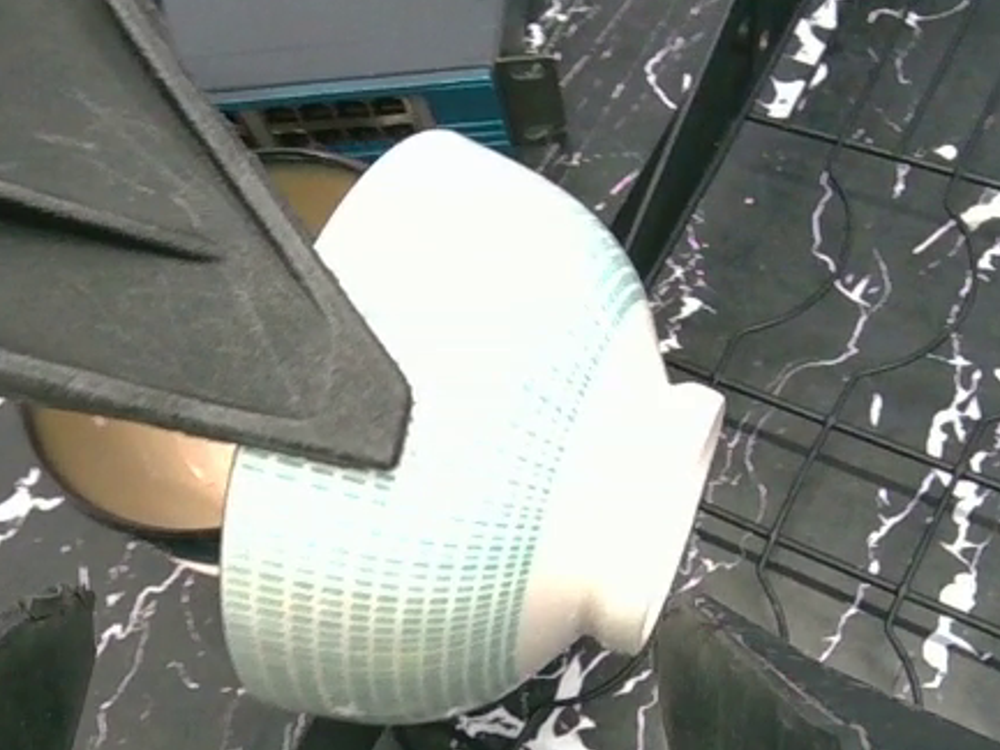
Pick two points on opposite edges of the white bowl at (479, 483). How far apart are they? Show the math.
Actual size ≈ 9.2 cm
Edge pixels: (375, 725), (576, 199)
Size in pixels = √((576 - 375)² + (725 - 199)²) = 563 px
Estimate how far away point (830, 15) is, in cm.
35.5
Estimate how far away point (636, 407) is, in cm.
15.3
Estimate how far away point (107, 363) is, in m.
0.133
